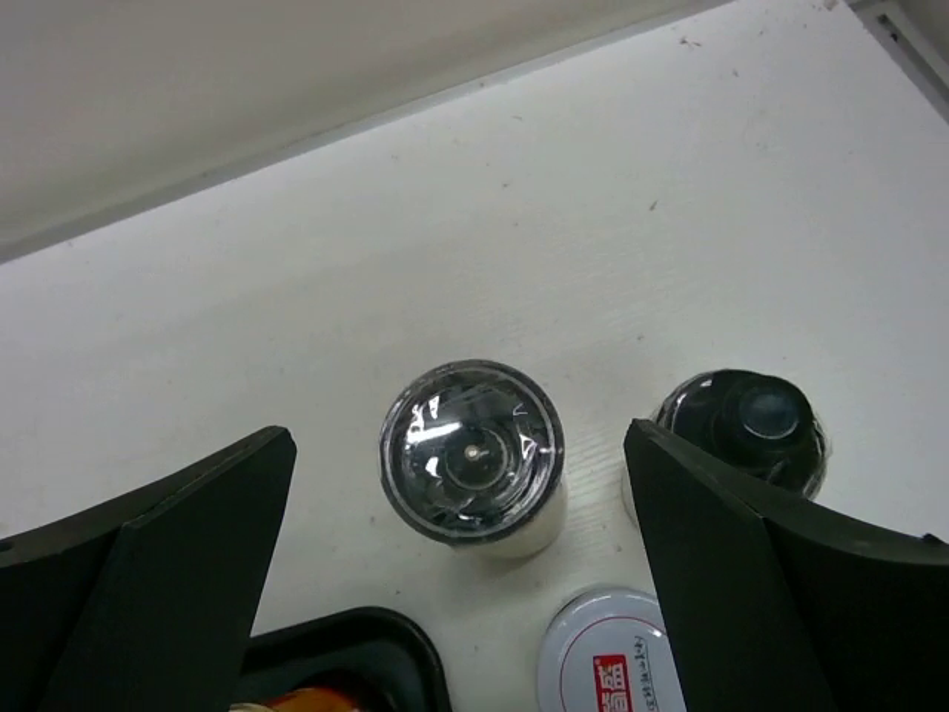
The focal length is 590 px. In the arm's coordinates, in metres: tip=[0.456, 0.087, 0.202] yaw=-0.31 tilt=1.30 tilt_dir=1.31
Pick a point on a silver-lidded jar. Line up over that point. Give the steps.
Silver-lidded jar: pixel (472, 433)
Spot straight below the gripper: (484, 474)
Offset right in the picture ≈ -0.004 m
Offset up in the picture ≈ 0.013 m
Picture right, in the arm's axes = (cos(yaw), sin(yaw)) = (cos(-0.31), sin(-0.31)) = (0.952, -0.305)
Picture up, in the arm's axes = (-sin(yaw), cos(yaw)) = (0.305, 0.952)
Move = offset right · picture right + offset up · picture up = -0.004 · (0.952, -0.305) + 0.013 · (0.305, 0.952) = (0.000, 0.014) m
Goal = tip + move = (0.456, 0.087) + (0.000, 0.014) = (0.456, 0.101) m
Length of the move = √(0.000² + 0.014²) = 0.014 m
Lined up before the move (within 0.02 m)? 0.014 < 0.02, so yes
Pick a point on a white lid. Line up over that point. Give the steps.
White lid: pixel (608, 660)
Spot straight below the gripper: (484, 474)
Offset right in the picture ≈ 0.035 m
Offset up in the picture ≈ -0.056 m
Picture right, in the arm's axes = (cos(yaw), sin(yaw)) = (cos(-0.31), sin(-0.31)) = (0.952, -0.305)
Picture up, in the arm's axes = (-sin(yaw), cos(yaw)) = (0.305, 0.952)
Move = offset right · picture right + offset up · picture up = 0.035 · (0.952, -0.305) + (-0.056) · (0.305, 0.952) = (0.016, -0.064) m
Goal = tip + move = (0.456, 0.087) + (0.016, -0.064) = (0.472, 0.023) m
Length of the move = √(0.016² + (-0.064)²) = 0.066 m
Lined up before the move (within 0.02 m)? 0.066 ≥ 0.02, so no
